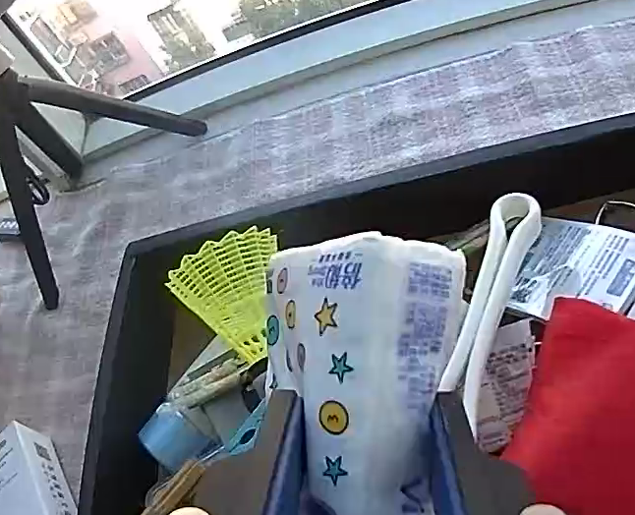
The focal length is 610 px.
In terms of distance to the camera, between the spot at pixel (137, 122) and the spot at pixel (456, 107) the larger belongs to the spot at pixel (137, 122).
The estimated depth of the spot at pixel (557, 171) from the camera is 29.6 cm.
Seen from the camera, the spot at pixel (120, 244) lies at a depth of 46.3 cm.
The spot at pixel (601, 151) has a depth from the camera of 28.3 cm.
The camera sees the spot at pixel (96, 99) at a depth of 42.3 cm.
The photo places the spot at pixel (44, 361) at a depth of 42.9 cm.
